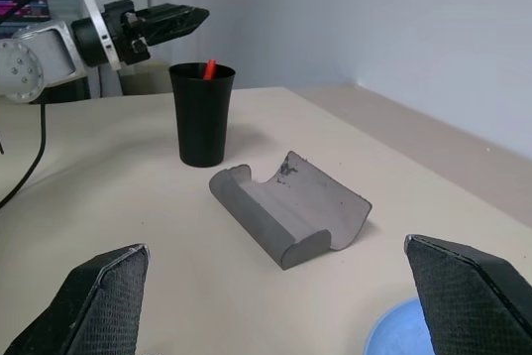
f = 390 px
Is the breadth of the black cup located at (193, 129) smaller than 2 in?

No

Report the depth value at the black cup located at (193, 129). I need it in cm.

49.3 cm

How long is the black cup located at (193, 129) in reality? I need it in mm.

136 mm

